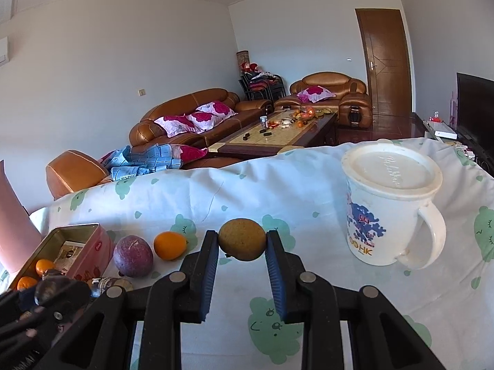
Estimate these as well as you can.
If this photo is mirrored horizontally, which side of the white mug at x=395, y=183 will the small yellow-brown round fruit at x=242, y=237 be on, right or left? Right
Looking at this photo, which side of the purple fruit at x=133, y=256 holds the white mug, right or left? Right
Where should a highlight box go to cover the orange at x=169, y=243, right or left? Left
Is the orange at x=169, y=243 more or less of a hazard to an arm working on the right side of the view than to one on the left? Less
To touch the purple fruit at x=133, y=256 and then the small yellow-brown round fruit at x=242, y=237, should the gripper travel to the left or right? Right
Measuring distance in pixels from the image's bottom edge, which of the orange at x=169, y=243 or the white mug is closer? The orange
